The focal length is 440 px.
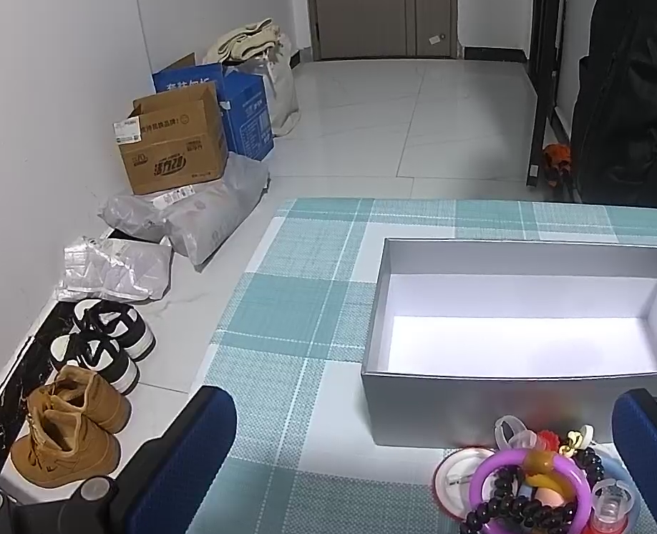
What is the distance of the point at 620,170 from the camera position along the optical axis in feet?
1.54

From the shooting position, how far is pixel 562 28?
44.29 inches

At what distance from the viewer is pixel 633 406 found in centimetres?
8.2

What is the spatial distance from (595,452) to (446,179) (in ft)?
3.74

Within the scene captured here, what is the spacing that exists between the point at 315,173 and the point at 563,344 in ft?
3.83

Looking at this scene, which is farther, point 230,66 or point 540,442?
point 230,66

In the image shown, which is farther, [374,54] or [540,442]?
[374,54]

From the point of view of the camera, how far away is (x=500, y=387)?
16.7 cm

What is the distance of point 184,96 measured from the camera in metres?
1.07

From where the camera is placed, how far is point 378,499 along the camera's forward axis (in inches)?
7.60

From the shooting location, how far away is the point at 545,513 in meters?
0.14

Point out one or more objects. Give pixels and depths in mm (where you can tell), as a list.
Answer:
- teal-and-white plaid tablecloth [308,328]: 289 mm
- purple ring [497,479]
- silver-grey box [537,412]: 174 mm

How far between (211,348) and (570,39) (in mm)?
1351

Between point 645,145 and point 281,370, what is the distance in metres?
0.49

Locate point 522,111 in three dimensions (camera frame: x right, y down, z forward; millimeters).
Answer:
(760, -641, 1584)

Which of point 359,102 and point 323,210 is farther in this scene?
point 359,102

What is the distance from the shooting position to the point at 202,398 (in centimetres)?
10.1

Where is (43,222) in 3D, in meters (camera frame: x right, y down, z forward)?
(-0.686, -0.103, 0.884)
